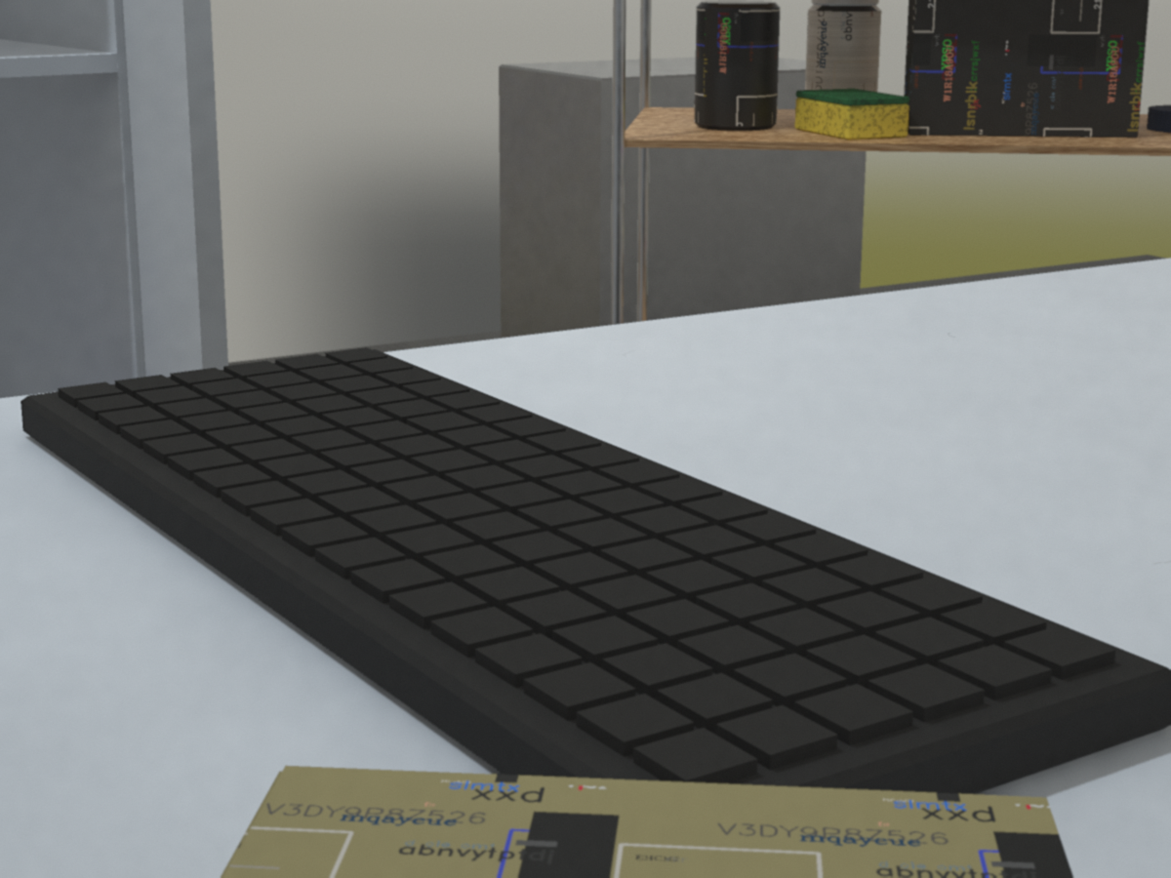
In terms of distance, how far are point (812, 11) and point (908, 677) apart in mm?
1432

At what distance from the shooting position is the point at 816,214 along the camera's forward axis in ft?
10.314

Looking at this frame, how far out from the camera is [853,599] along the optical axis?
41.1 centimetres

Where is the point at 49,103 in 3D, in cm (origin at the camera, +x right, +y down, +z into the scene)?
(-39.7, -24.8, 136.5)

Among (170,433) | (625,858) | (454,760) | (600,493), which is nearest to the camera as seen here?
(625,858)

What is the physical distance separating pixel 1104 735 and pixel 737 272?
107.93 inches

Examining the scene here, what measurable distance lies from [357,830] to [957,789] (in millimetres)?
132

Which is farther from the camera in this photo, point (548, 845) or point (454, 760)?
point (454, 760)

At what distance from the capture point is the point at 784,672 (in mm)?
370

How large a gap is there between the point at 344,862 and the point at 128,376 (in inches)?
44.12

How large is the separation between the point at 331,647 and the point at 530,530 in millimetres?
63

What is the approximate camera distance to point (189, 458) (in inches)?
20.35

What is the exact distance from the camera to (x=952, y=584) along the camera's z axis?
42.0cm

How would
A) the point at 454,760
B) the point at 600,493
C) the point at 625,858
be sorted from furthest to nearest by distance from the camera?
1. the point at 600,493
2. the point at 454,760
3. the point at 625,858

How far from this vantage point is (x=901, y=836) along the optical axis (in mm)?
268

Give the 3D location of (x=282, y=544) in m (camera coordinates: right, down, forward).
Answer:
(-0.075, 0.026, 0.455)

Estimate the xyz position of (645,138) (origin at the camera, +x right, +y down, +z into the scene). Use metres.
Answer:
(0.051, -0.257, 1.577)

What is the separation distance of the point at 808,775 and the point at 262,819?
0.106 m

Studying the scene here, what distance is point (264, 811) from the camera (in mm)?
275

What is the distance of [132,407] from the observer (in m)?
0.573

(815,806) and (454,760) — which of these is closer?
(815,806)

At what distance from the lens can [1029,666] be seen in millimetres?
374

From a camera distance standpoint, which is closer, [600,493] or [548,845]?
[548,845]
